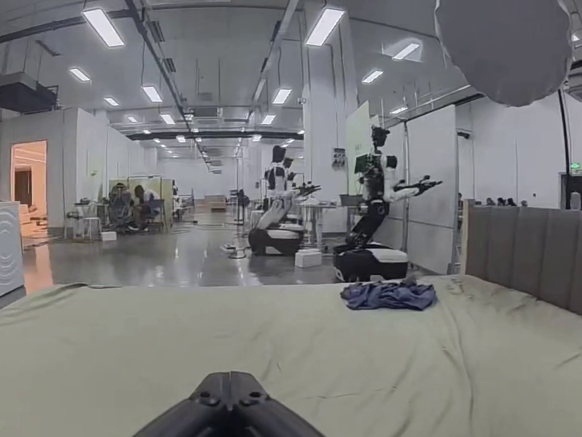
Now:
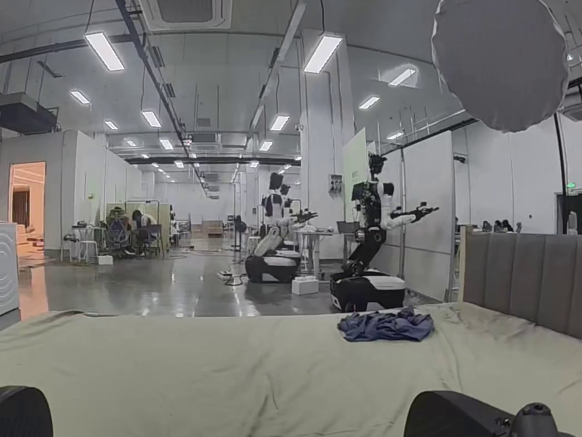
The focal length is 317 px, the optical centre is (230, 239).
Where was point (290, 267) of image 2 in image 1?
[293, 240]
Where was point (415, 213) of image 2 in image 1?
[418, 186]
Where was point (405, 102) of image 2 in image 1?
[409, 76]
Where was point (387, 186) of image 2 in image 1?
[391, 159]
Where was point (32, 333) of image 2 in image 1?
[37, 306]
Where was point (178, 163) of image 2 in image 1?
[180, 138]
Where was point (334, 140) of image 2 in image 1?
[337, 113]
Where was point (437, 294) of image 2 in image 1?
[440, 268]
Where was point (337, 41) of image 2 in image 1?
[339, 14]
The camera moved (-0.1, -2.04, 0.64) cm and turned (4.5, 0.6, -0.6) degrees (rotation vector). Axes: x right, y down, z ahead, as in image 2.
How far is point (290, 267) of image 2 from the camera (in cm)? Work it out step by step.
Same point in image 1: (293, 240)
Lens distortion: small
Corrected for the turn = (293, 240) rotated by (-4.5, -0.6, 0.6) degrees = (290, 266)
Shift in y = 266 - 267 = -1 px, too small to triangulate
Depth: about 430.1 cm
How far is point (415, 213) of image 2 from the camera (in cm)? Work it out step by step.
Same point in image 1: (418, 186)
Lens distortion: too large to triangulate
Depth: about 260.1 cm
